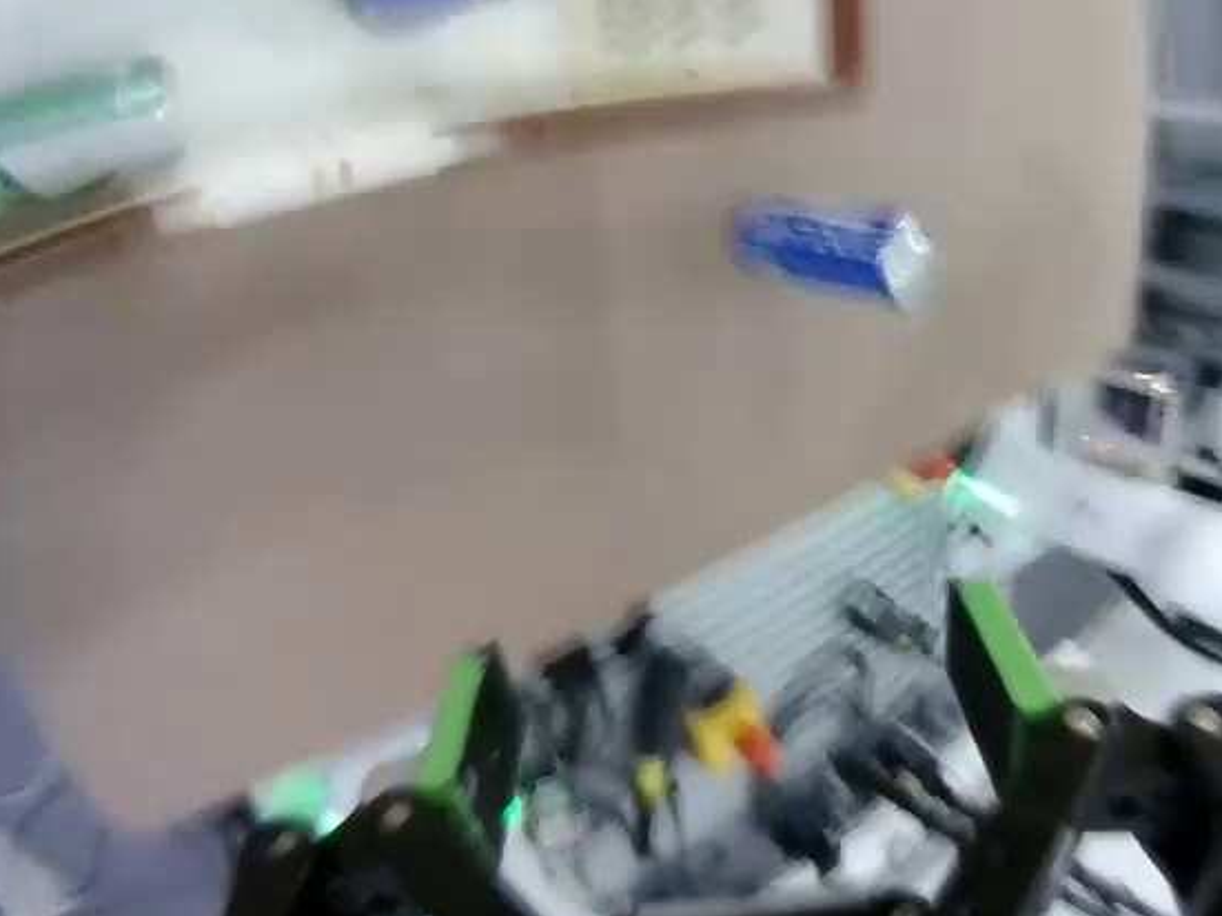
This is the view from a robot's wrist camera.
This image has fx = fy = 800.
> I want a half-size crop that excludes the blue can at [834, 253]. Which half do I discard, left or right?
Right
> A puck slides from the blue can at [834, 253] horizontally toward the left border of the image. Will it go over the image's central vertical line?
Yes
